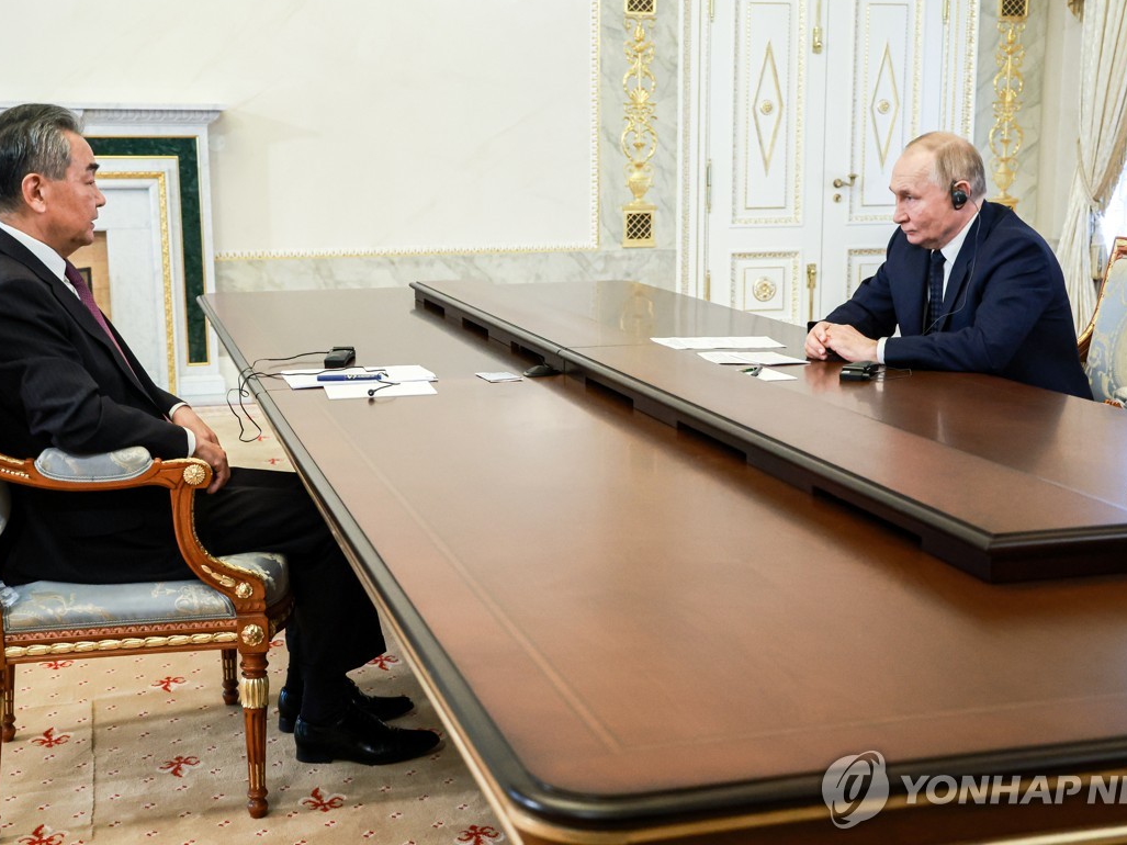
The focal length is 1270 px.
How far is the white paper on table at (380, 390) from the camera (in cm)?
271.3
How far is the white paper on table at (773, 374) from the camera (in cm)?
284.2
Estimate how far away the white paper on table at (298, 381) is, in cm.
287.5
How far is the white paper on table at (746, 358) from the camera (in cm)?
305.1
